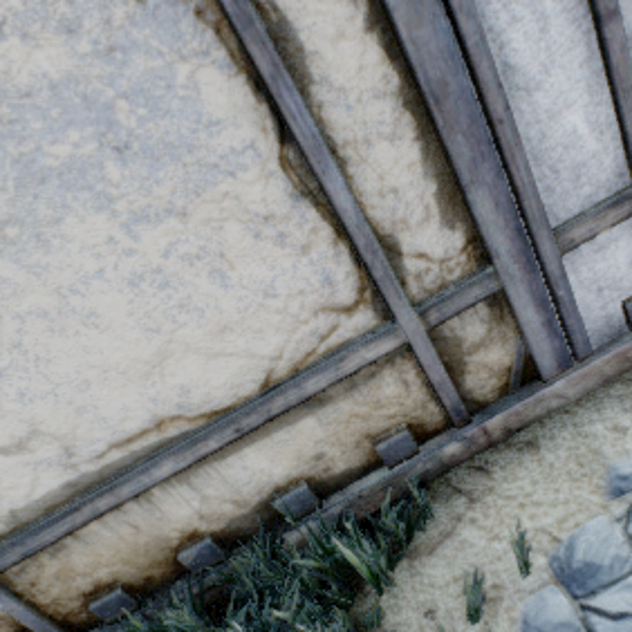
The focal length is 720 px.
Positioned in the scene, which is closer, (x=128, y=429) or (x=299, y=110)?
(x=299, y=110)

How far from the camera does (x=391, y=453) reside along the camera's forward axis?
2.65 m

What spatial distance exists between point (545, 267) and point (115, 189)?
4.52 ft

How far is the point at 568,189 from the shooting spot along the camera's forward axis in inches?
91.5

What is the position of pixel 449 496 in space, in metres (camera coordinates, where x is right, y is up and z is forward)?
(0.52, -0.70, 2.64)

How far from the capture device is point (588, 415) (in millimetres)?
2607

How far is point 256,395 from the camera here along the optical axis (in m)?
2.48

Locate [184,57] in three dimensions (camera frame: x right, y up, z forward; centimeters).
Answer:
(-32, 65, 196)

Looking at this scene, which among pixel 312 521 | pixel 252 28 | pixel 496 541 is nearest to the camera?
pixel 252 28

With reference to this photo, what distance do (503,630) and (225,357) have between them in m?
1.25

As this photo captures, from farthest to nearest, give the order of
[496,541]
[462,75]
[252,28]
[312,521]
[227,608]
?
[312,521], [227,608], [496,541], [462,75], [252,28]

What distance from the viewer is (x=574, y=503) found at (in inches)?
92.3

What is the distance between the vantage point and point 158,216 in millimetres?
2135

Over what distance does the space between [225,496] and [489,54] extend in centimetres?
174

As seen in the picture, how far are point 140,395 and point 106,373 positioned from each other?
0.43 feet

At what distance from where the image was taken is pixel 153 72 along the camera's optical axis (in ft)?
6.44

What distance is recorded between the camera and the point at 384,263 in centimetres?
229

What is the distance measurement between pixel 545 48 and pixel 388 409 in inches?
50.7

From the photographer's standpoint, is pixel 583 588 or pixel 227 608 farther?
pixel 227 608

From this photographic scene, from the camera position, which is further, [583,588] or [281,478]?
[281,478]

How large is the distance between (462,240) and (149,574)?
5.70ft

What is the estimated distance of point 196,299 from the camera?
7.46ft

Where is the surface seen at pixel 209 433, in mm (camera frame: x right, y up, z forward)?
(-353, -415, 2477)
